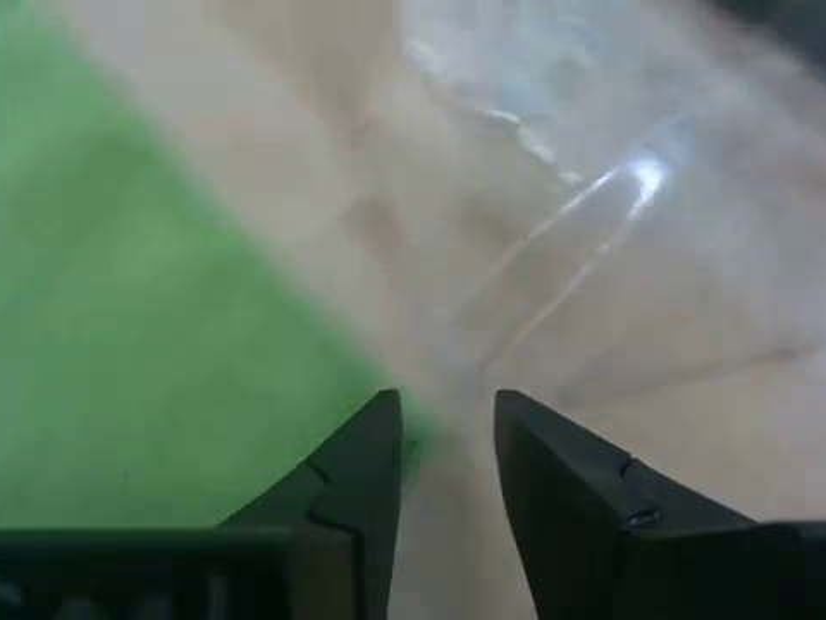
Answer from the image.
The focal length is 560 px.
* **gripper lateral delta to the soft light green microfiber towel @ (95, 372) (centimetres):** 7 left
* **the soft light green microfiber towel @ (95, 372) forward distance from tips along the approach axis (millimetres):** 8
